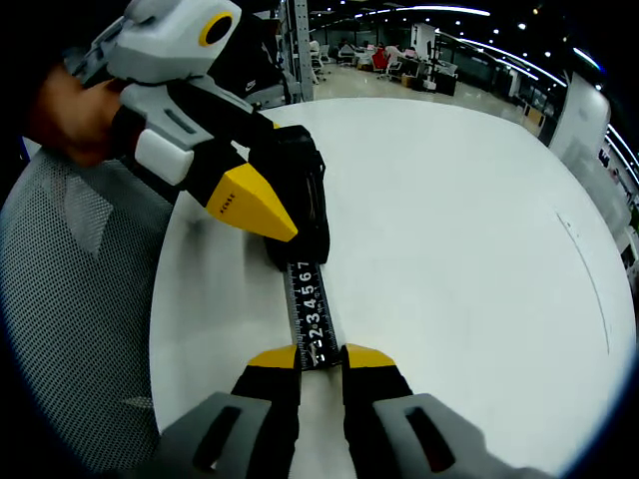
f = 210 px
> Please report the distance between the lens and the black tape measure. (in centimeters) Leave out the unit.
12
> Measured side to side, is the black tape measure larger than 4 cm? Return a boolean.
False
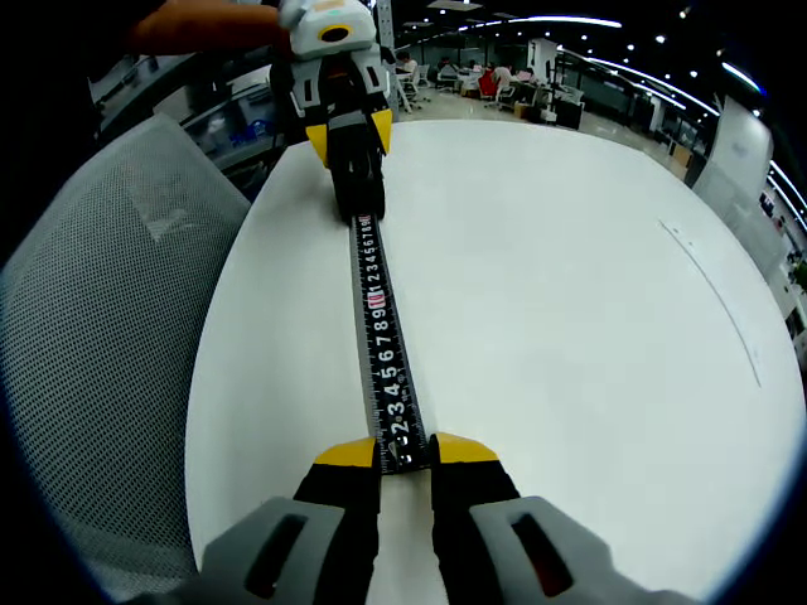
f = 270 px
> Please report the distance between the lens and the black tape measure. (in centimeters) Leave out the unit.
11
